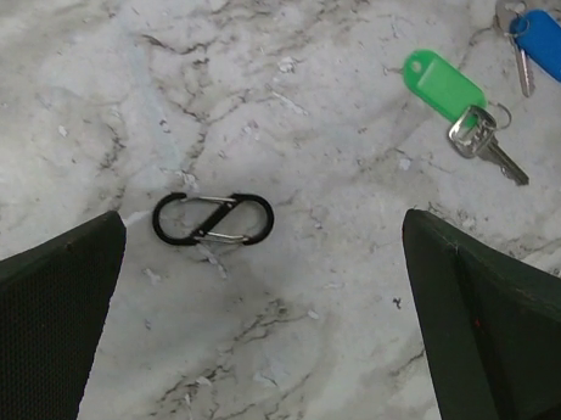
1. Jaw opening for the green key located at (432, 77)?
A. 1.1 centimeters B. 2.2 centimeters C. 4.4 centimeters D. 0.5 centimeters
B.
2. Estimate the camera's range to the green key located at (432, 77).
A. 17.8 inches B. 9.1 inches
B.
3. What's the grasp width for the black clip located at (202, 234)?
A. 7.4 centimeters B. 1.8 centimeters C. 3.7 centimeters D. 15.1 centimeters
B.
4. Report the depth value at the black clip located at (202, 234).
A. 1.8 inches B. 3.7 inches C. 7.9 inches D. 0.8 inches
C.
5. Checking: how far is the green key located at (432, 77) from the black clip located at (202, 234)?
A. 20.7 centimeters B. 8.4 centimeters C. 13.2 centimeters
C.
